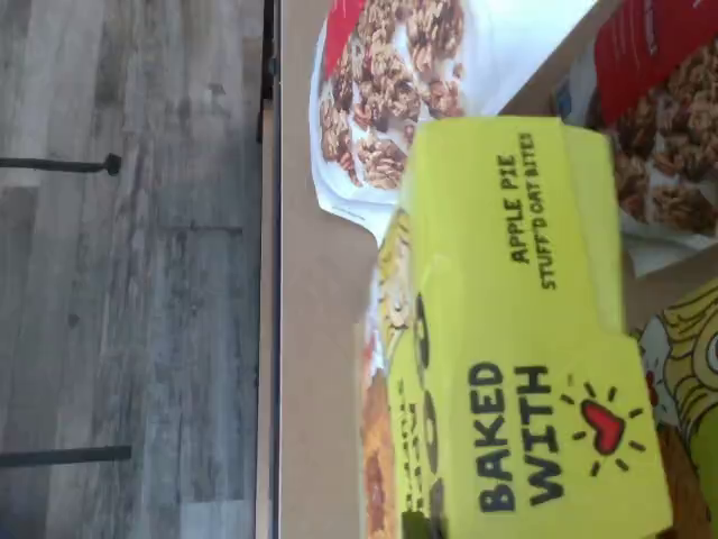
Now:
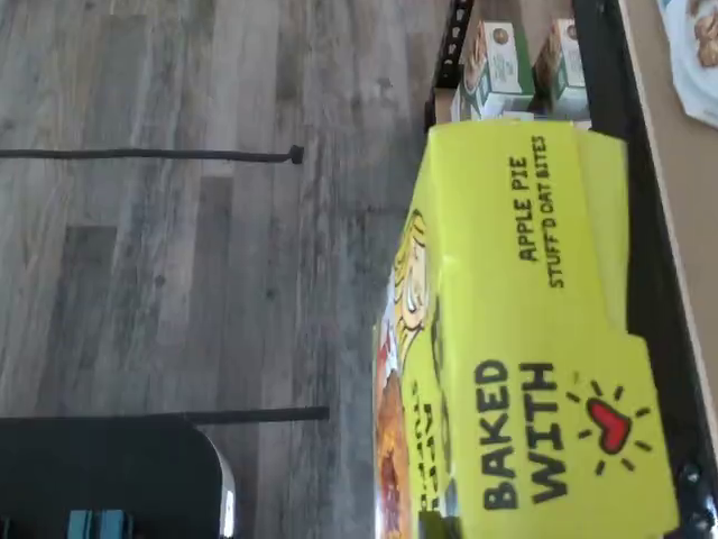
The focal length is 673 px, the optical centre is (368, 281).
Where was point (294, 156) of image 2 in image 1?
[110, 166]
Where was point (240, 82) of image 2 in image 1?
[54, 82]
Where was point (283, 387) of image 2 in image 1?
[81, 425]
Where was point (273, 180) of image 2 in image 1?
[84, 192]
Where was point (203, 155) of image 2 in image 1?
[7, 163]
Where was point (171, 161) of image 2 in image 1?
out of view
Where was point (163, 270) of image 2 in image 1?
out of view
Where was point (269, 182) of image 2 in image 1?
[80, 194]
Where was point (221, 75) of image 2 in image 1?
[33, 74]
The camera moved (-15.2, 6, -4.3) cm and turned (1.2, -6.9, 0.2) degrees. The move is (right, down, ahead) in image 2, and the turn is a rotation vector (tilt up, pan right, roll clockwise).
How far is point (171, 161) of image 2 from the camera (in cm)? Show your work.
Same point in image 1: out of view, so can't triangulate
Depth ≈ 118.5 cm
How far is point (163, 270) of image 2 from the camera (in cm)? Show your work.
Same point in image 1: out of view, so can't triangulate
Depth ≈ 109.7 cm
